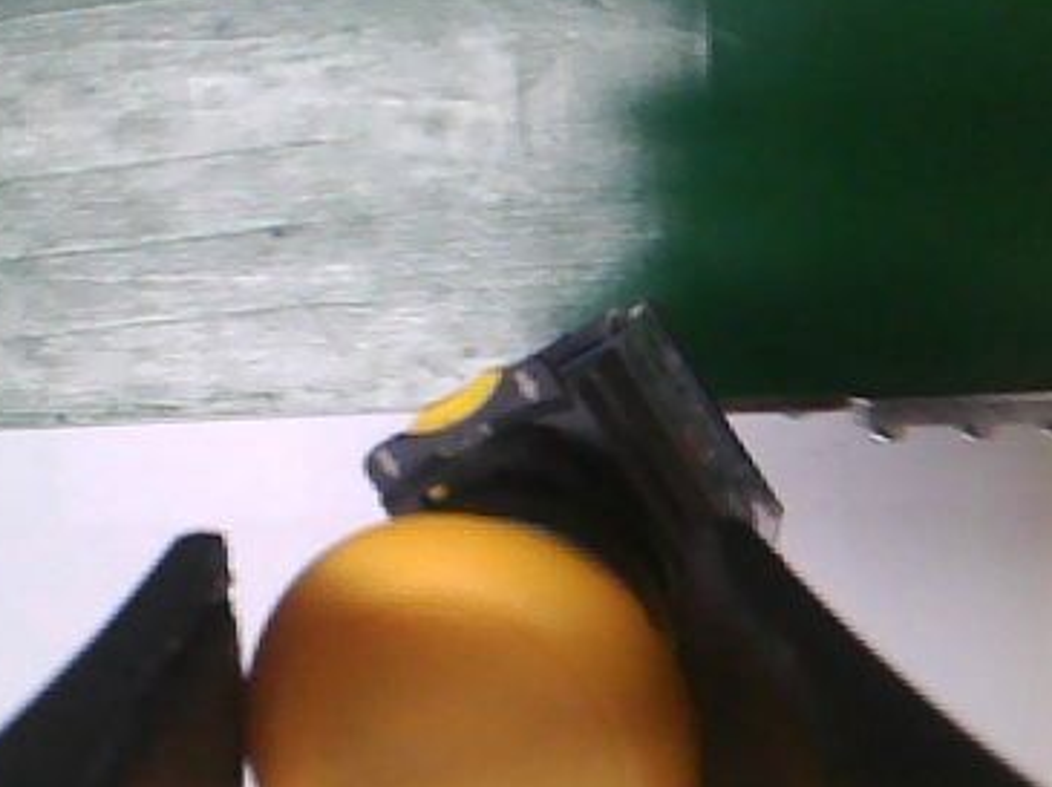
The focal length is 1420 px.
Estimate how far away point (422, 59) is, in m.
0.252
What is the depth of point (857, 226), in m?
0.243
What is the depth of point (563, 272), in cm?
25.1
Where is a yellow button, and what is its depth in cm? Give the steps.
Pixel: (474, 730)
Opposite edges: (252, 739), (696, 739)
Size in the image = 696 - 252 = 444 px
Physical size ≈ 3.3 cm
Depth = focal length · physical size / size in the image = 1420 · 3.3 / 444 = 10.6 cm
